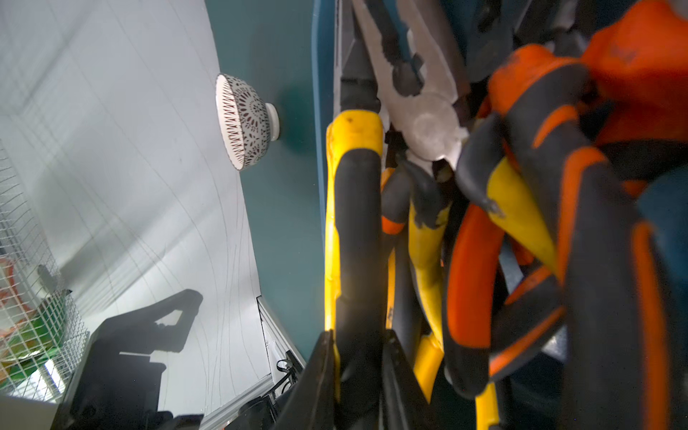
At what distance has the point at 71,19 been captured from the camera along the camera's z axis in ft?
1.297

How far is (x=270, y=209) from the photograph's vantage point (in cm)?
43.9

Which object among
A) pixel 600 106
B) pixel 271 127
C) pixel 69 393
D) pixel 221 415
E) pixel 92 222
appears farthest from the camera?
pixel 221 415

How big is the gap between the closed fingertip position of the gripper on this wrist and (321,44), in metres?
0.134

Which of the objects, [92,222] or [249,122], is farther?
[92,222]

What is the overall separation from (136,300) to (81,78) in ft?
1.380

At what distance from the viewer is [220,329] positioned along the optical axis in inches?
26.48

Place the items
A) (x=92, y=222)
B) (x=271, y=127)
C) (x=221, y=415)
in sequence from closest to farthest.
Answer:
(x=271, y=127) → (x=92, y=222) → (x=221, y=415)

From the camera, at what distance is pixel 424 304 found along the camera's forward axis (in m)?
0.107

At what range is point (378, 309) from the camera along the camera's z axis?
7.1cm

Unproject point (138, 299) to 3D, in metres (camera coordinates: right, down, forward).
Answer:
(-0.479, 0.189, 0.542)

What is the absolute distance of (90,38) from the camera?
412mm

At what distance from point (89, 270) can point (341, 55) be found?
2.225ft

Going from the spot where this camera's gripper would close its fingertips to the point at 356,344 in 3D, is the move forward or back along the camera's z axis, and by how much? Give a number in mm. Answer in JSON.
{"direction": "back", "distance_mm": 24}

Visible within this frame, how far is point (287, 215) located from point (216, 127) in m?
0.320

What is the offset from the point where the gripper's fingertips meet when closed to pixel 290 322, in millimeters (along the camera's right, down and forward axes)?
(-121, 160, 386)

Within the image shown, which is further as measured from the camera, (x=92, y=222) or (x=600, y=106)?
(x=92, y=222)

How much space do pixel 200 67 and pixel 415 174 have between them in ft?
1.979

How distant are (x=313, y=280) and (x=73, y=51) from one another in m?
0.539

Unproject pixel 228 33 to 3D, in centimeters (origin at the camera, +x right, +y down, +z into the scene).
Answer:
(-22.1, -29.2, 42.9)

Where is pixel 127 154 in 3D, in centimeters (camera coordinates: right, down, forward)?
(-44.0, -10.0, 47.1)

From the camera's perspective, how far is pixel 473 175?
0.224ft

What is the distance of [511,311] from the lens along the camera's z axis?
80mm

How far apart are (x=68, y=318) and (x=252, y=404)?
0.391 metres

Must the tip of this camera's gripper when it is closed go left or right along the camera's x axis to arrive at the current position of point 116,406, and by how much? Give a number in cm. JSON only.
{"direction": "left", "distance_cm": 16.7}

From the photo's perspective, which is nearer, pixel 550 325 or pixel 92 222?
pixel 550 325

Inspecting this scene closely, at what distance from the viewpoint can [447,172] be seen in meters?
0.082
